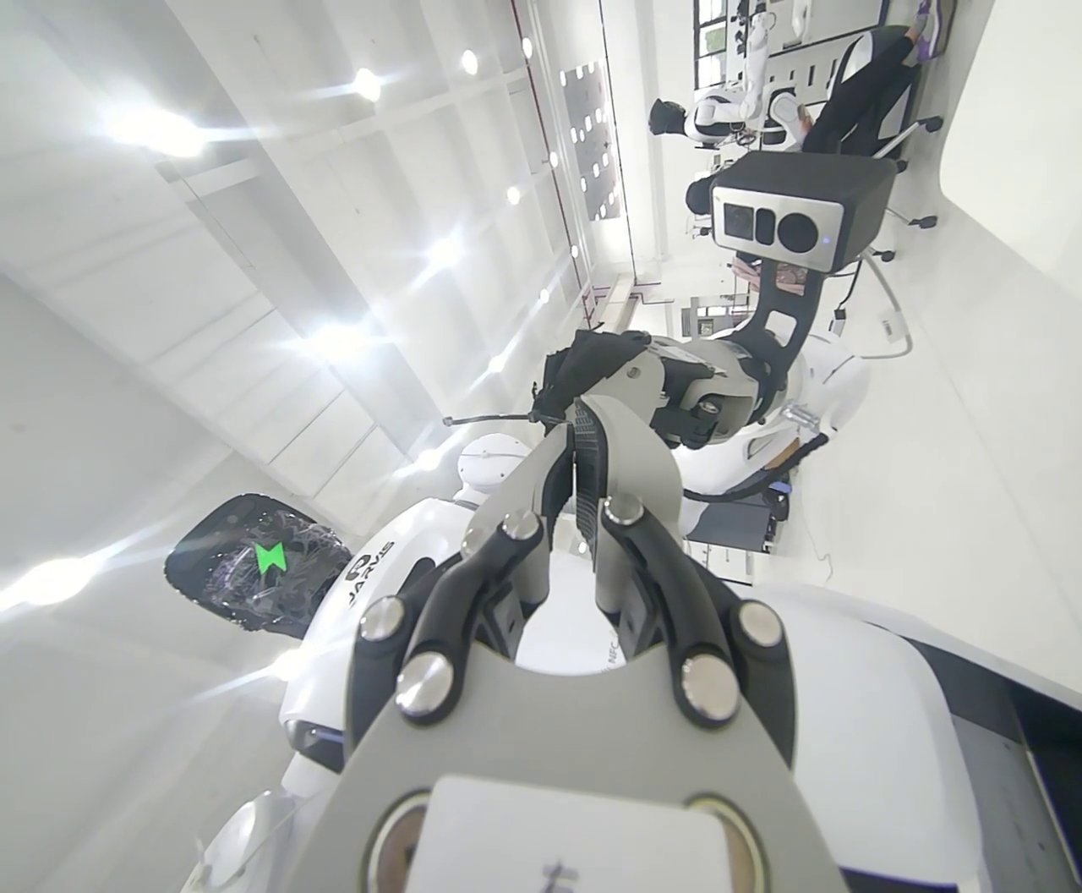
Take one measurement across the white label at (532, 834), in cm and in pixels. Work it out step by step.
Real span ≈ 3.8 cm
Edges: (422, 834), (724, 834)
Span in pixels = 724 − 422 = 302 px
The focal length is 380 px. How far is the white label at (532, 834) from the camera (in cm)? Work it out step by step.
Depth = focal length × real span ÷ span in pixels = 380 × 3.8 ÷ 302 = 4.8 cm
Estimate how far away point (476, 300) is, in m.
4.24
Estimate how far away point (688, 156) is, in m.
5.24
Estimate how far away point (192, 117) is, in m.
2.08
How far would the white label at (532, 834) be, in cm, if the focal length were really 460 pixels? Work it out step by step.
Depth = focal length × real span ÷ span in pixels = 460 × 3.8 ÷ 302 = 5.8 cm
